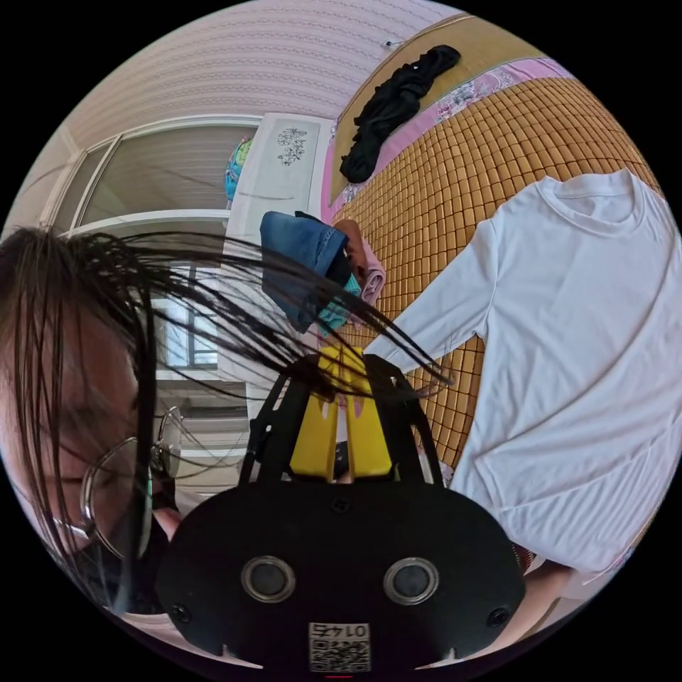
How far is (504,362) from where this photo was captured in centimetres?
29.1

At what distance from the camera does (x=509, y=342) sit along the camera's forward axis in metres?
0.28

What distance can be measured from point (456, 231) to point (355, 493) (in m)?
0.43

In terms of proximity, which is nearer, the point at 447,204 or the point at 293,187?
the point at 447,204

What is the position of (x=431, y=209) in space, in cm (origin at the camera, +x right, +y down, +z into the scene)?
(20.1, -30.4, 35.0)

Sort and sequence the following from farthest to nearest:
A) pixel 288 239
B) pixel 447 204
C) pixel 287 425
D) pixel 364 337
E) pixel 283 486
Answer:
pixel 364 337
pixel 288 239
pixel 447 204
pixel 287 425
pixel 283 486

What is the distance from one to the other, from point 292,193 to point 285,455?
1.30 metres

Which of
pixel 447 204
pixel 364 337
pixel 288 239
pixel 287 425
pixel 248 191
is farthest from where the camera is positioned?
pixel 248 191

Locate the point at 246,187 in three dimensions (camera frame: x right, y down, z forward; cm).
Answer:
(-53.7, -91.7, 83.9)

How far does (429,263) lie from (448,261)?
0.05 meters

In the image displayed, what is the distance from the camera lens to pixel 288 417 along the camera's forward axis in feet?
0.25

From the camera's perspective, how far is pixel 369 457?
6.2 cm

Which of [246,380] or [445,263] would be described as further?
[246,380]

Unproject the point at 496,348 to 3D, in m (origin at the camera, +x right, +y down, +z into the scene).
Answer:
(0.288, 0.000, 0.301)

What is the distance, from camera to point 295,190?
0.93m

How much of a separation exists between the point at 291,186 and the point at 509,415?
138.6 cm

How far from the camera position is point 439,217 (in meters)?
0.33

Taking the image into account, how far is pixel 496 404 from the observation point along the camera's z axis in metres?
0.30

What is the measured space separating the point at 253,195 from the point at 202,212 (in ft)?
1.06

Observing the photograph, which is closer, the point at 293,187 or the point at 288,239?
the point at 288,239

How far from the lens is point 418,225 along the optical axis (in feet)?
1.27

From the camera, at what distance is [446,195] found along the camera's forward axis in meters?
0.30
